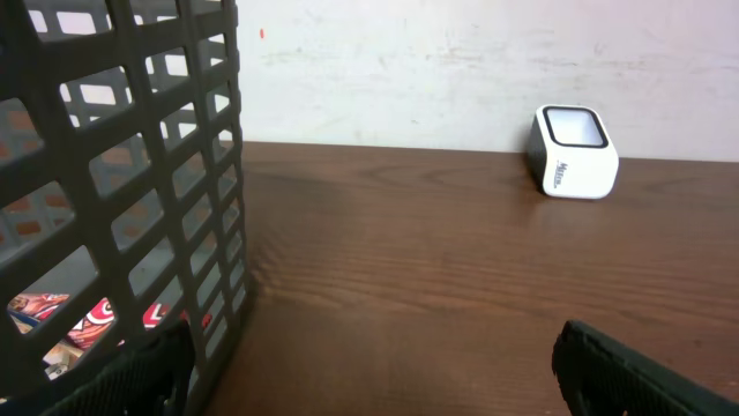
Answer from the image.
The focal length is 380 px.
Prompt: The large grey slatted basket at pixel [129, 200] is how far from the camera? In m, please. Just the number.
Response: 0.134

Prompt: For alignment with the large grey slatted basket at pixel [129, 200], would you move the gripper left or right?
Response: left

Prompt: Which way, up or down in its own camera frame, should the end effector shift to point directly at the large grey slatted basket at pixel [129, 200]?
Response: up

